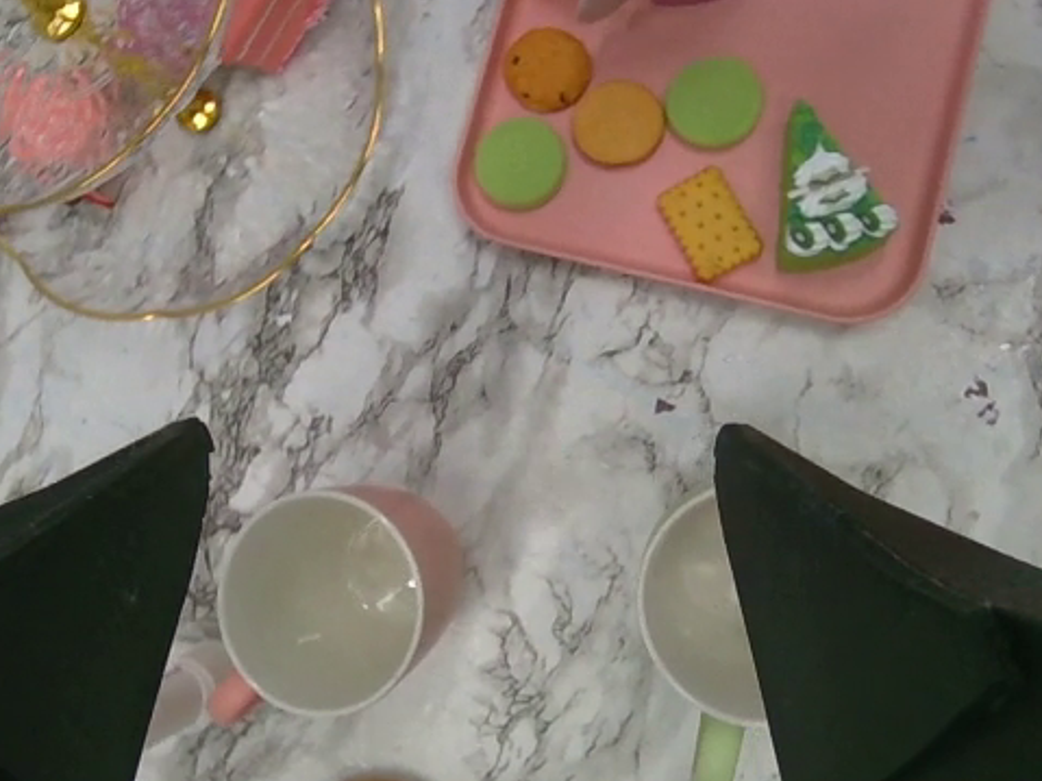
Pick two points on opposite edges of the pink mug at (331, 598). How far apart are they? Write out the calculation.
Real span ~ 8.1 cm
Edges: (323, 490), (341, 712)
Span in pixels = sqrt((341 - 323)**2 + (712 - 490)**2) = 223 px
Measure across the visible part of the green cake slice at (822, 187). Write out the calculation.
Real span ~ 3.8 cm
Edges: (781, 185), (874, 190)
Span in pixels = sqrt((874 - 781)**2 + (190 - 185)**2) = 93 px
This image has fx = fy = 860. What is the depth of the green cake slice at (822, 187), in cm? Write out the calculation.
Depth = focal length * real span / span in pixels = 860 * 3.8 / 93 = 35.1 cm
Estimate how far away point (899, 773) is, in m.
0.082
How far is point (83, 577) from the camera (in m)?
0.104
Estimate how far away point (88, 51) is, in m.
0.369
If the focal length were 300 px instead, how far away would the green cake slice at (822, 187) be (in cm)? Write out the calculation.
Depth = focal length * real span / span in pixels = 300 * 3.8 / 93 = 12.3 cm
